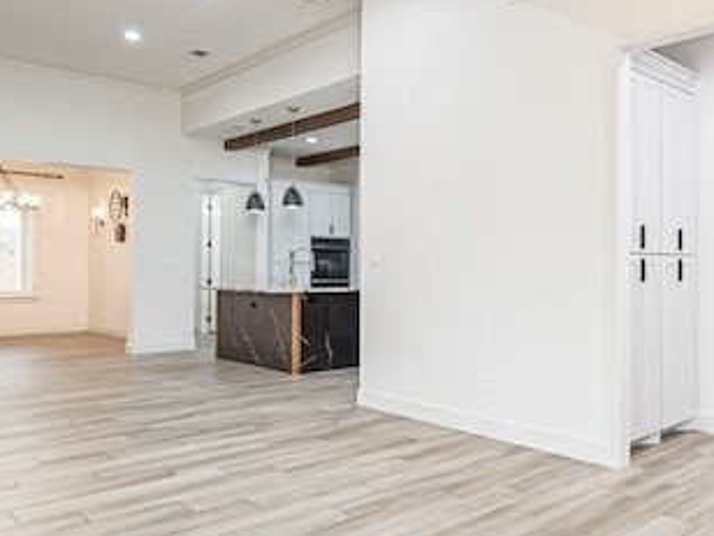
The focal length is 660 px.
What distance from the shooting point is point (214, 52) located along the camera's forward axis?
24.7 feet

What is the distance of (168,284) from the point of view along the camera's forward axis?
923 centimetres

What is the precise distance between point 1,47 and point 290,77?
10.2 feet

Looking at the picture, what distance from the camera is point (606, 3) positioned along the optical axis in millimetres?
3514

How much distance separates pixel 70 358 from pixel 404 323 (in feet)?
17.7

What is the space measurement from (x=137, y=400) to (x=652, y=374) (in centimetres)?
421

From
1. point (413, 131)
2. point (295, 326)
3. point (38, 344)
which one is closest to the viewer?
point (413, 131)

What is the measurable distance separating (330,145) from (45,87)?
3726 mm

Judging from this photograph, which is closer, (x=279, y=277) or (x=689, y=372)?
(x=689, y=372)

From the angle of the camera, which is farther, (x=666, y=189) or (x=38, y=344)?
(x=38, y=344)

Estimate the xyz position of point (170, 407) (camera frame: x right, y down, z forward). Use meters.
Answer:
(-1.42, 1.11, 5.57)

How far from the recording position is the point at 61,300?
40.0ft

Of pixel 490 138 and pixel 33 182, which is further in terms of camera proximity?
pixel 33 182

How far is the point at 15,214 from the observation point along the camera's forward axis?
1206cm

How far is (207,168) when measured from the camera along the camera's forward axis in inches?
380

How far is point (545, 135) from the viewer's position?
388cm

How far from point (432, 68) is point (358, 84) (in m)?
1.96

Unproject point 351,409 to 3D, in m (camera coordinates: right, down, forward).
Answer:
(-0.01, 1.12, 5.23)

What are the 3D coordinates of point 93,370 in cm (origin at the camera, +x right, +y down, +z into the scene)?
(-275, 111, 773)

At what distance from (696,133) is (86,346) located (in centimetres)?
859

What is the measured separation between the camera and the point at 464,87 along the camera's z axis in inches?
175

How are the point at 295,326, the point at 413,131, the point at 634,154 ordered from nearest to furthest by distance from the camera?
the point at 634,154, the point at 413,131, the point at 295,326

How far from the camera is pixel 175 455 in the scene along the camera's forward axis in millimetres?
4110
